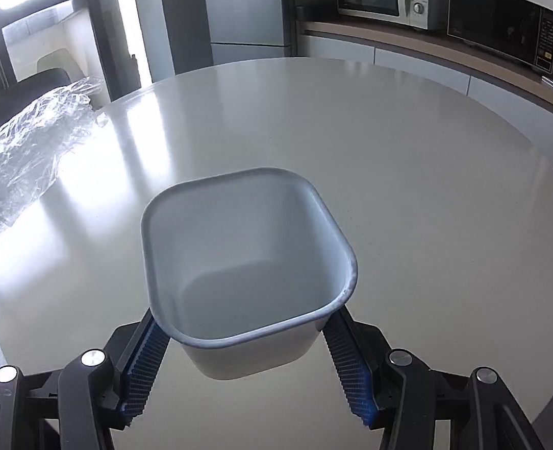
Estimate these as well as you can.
Locate the white square plastic cup with one point.
Answer:
(245,266)
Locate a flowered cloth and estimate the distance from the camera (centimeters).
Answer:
I can't see the flowered cloth here.
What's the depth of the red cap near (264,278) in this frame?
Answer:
I don't see the red cap anywhere in the frame.
